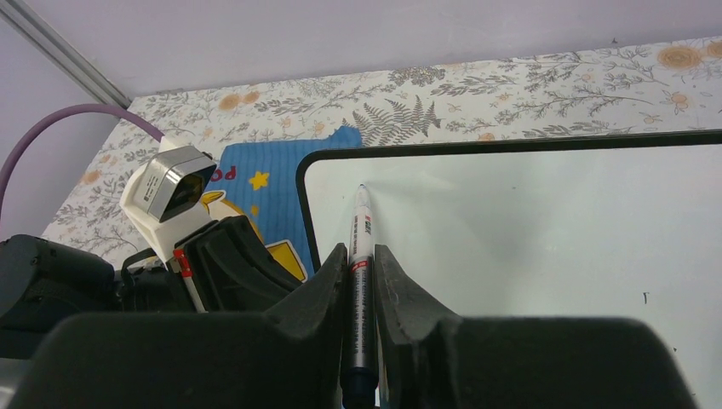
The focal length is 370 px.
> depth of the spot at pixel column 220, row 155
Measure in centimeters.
54.2 centimeters
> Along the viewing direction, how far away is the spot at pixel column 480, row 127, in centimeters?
44.0 centimeters
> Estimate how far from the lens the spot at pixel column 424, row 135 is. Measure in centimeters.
45.7 centimeters
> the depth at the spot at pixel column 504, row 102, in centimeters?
45.1 centimeters
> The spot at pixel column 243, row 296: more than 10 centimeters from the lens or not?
yes
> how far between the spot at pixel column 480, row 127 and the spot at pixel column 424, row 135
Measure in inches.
2.6 inches
